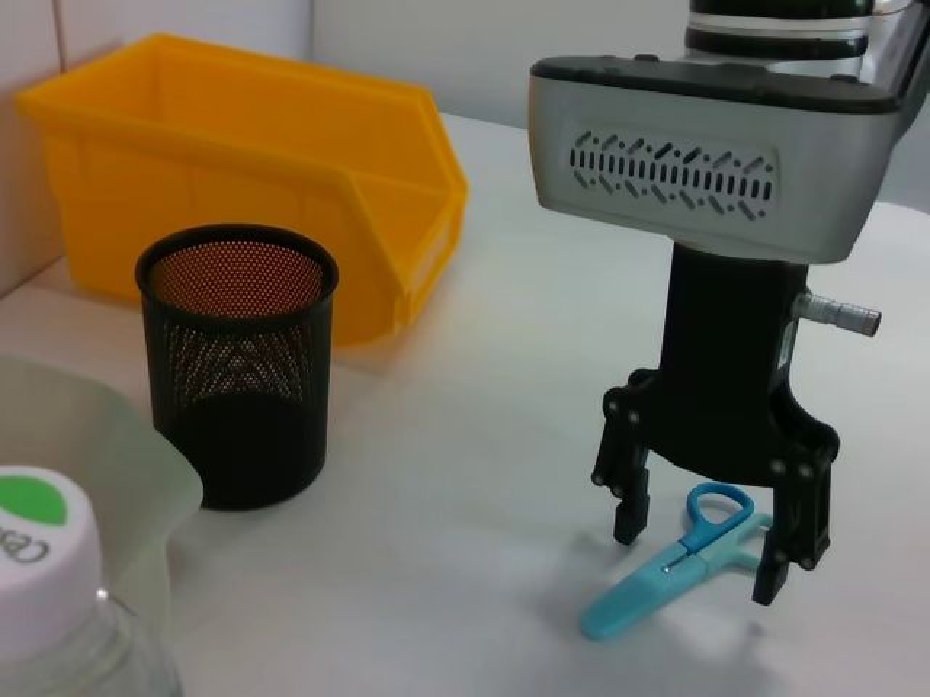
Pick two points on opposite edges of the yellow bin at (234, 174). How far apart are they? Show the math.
Physical size ≈ 24.4 cm
Opposite edges: (43, 149), (460, 234)
Apparent size = √((460 - 43)² + (234 - 149)²) = 426 px
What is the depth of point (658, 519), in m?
0.427
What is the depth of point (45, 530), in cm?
15.0
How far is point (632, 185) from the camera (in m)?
0.273
